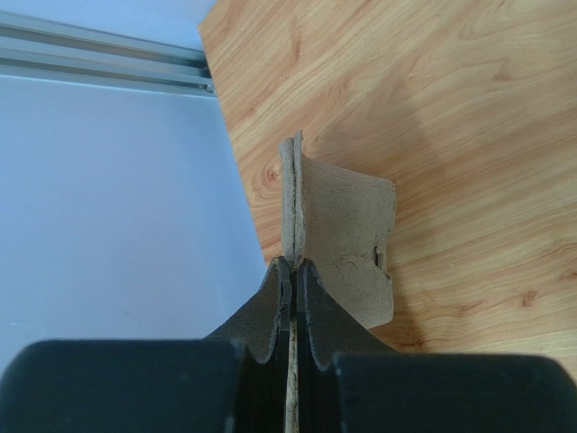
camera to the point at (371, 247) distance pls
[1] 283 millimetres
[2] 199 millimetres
[2] 199 millimetres

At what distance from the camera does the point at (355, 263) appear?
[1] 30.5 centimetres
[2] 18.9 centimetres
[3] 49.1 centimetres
[2] 18.9 centimetres

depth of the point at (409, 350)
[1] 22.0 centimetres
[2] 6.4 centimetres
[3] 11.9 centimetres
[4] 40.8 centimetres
[1] 22.0 centimetres

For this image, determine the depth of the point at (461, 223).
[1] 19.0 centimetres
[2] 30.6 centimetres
[1] 19.0 centimetres

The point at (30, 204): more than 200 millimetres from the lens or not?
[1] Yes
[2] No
[1] Yes

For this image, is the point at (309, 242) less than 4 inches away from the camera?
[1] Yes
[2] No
[2] No

